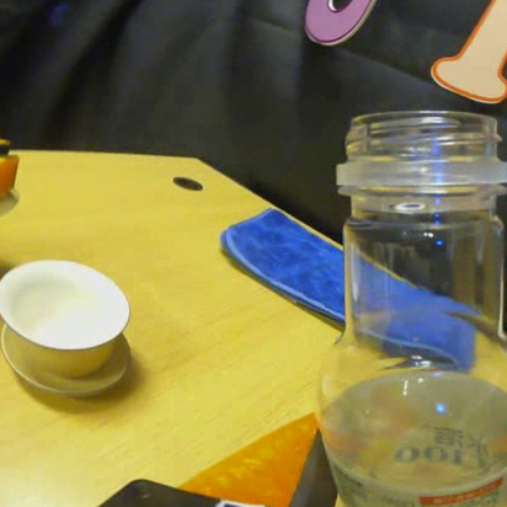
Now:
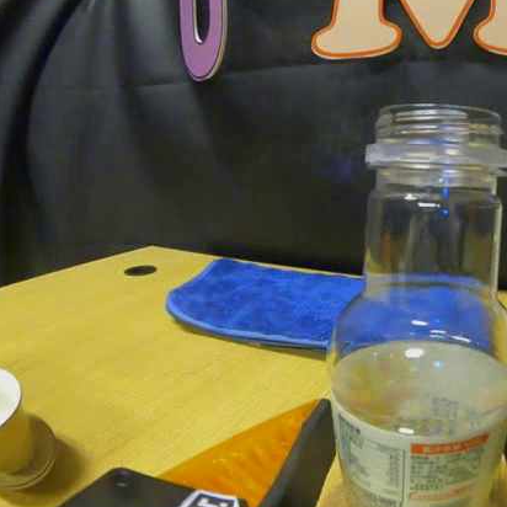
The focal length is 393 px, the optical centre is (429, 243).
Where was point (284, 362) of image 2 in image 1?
[314, 323]
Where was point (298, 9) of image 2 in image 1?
[432, 24]
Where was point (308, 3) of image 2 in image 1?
[443, 23]
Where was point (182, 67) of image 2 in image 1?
[301, 18]
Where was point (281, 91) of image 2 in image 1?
[384, 88]
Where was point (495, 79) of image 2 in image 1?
out of view
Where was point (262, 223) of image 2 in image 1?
[312, 192]
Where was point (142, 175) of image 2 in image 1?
[218, 101]
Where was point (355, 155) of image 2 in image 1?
hidden
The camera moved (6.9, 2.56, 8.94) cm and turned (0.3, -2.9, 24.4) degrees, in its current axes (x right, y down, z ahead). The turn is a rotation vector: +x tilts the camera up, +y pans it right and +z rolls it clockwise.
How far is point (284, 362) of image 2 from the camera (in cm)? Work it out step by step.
Same point in image 1: (314, 323)
Lens distortion: too large to triangulate
Depth by eye ≈ 30.4 cm
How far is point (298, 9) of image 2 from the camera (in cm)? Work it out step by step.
Same point in image 1: (432, 24)
Lens distortion: too large to triangulate
Depth by eye ≈ 47.2 cm
